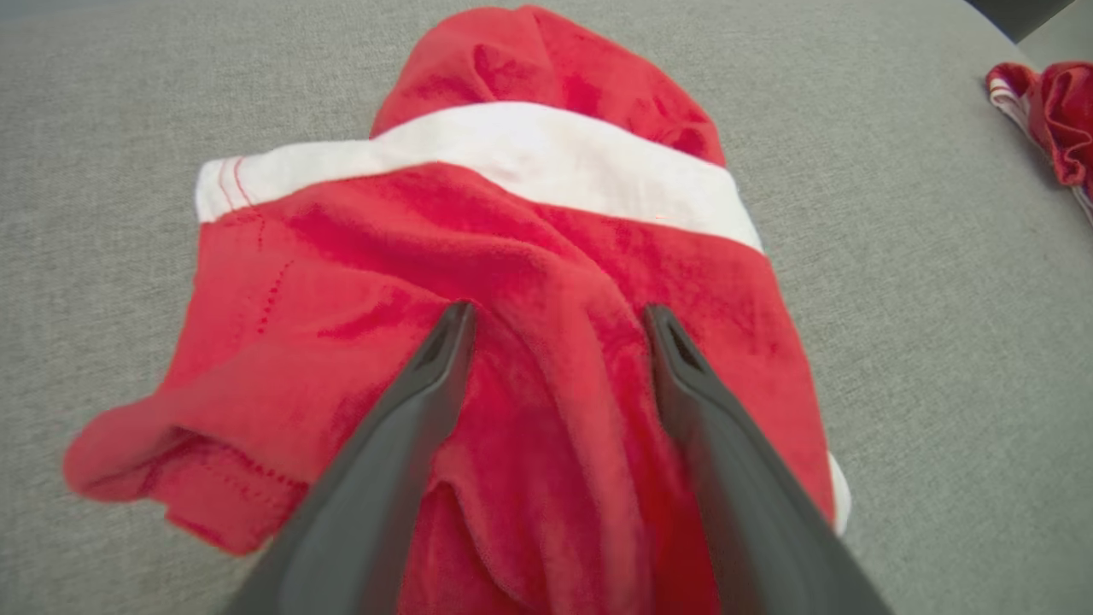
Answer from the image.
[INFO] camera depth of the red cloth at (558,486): 3.5 inches.
